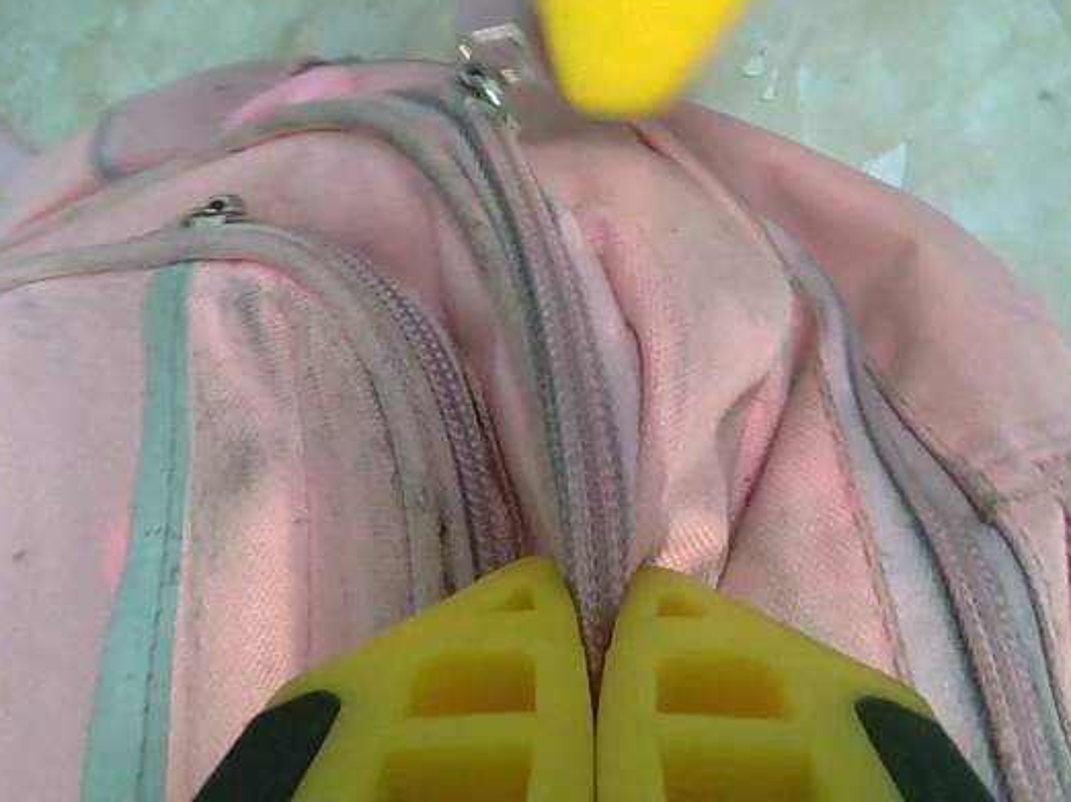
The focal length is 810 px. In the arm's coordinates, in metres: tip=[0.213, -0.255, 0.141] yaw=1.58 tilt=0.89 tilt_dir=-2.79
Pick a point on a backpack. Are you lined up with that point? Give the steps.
Backpack: at (323, 341)
Spot straight below the gripper: (791, 621)
Gap right in the image ≈ -0.045 m
Gap up in the image ≈ 0.039 m
Image right, in the arm's axes = (cos(yaw), sin(yaw)) = (cos(1.58), sin(1.58)) = (-0.009, 1.000)
Image up, in the arm's axes = (-sin(yaw), cos(yaw)) = (-1.000, -0.009)
Move = gap right * image right + gap up * image up = -0.045 * (-0.009, 1.000) + 0.039 * (-1.000, -0.009) = (-0.039, -0.045) m
Goal = tip + move = (0.213, -0.255) + (-0.039, -0.045) = (0.174, -0.300) m
Distance to move = sqrt((-0.039)^2 + (-0.045)^2) = 0.060 m
Lined up (within 0.02 m)? 0.060 >= 0.02, so no
